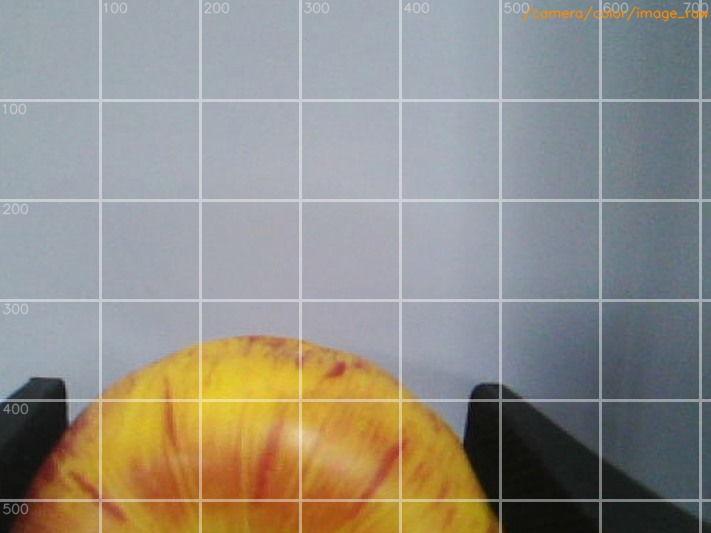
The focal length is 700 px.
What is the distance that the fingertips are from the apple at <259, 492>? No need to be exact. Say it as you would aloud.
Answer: Thirty-four millimetres
